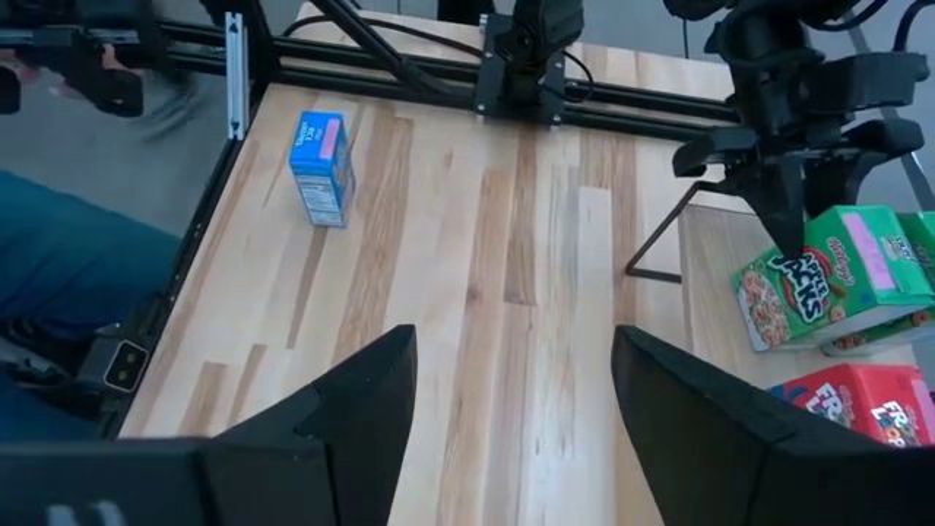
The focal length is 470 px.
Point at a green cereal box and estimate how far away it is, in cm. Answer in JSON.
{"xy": [823, 294], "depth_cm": 32.6}
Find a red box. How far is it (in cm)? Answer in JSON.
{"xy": [871, 396], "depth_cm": 25.3}
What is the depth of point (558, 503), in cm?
46.6
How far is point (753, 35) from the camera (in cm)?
36.0
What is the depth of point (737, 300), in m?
0.41
